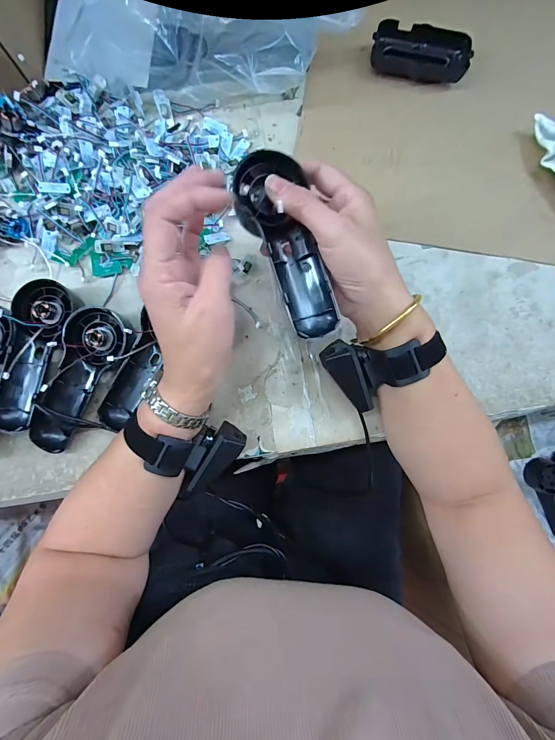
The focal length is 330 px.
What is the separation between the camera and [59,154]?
13.80 inches

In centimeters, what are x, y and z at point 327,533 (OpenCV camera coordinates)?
(6.6, 21.3, 43.0)

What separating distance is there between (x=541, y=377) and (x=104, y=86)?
0.588 metres

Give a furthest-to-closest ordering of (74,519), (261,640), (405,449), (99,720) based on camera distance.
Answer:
(405,449) > (74,519) > (261,640) > (99,720)

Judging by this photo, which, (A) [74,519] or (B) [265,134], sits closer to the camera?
(A) [74,519]

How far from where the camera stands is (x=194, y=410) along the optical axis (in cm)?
26.0

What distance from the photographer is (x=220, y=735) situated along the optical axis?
0.514 ft

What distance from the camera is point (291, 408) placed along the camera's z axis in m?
0.350

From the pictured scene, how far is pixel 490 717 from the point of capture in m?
0.182

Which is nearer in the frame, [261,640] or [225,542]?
[261,640]

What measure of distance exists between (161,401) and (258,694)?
0.613ft

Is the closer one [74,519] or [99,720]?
[99,720]

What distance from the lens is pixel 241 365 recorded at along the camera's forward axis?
0.357 meters

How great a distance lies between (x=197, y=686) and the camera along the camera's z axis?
177 mm

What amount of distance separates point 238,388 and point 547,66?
1.972 feet

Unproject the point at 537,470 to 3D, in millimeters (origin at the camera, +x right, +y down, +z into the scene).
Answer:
(474, 183, 599)

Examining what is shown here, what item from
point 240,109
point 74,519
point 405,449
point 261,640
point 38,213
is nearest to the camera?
point 261,640

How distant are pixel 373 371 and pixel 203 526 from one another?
28.4cm

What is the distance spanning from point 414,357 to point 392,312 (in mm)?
43

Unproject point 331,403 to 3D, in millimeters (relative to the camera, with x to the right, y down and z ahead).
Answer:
(58, 35, 349)

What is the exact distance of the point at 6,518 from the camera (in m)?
0.660

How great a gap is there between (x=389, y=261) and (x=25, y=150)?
40.3 cm

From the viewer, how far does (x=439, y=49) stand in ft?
1.271
